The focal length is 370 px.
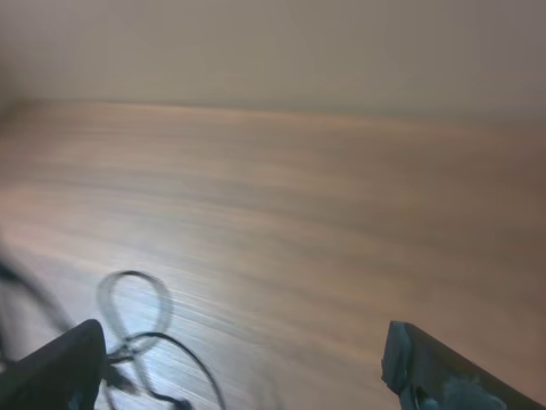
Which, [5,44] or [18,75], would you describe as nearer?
[5,44]

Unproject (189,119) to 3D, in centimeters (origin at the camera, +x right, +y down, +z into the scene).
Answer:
(-16.0, -16.3, 69.2)

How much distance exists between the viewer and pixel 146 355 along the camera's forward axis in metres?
0.38

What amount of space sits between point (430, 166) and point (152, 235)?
385mm

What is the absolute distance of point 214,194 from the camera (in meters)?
0.54

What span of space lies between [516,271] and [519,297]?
0.03 meters

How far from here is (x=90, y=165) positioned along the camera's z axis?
64.5cm

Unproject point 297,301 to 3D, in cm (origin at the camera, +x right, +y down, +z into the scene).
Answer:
(2.6, 10.3, 39.8)

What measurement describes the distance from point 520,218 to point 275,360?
12.28 inches

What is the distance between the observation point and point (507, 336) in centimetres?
34.2

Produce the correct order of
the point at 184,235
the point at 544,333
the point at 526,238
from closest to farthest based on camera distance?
the point at 544,333
the point at 526,238
the point at 184,235

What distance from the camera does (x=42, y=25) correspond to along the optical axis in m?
0.71

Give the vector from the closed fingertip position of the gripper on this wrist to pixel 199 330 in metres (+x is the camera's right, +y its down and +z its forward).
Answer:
(-0.073, 0.100, 0.297)

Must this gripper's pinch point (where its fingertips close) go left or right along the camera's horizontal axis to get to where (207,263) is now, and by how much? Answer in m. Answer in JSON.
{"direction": "left", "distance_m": 0.075}

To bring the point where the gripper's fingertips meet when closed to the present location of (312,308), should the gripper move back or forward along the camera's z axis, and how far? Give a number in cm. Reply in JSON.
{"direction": "forward", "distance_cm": 29.6}

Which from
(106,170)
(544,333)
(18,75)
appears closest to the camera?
(544,333)

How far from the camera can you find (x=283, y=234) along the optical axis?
1.524 feet

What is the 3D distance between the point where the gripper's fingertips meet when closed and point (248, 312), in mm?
314

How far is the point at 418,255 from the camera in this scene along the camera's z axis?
0.41 metres

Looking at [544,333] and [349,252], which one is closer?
[544,333]

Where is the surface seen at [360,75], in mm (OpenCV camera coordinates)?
(133, -198, 575)

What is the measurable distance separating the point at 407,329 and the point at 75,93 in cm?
93.5

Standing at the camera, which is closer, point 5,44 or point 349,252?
point 349,252

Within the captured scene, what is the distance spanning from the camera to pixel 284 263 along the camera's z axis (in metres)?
0.43

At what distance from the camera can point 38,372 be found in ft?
0.20

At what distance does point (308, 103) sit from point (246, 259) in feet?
1.06

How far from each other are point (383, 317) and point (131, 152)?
1.651 ft
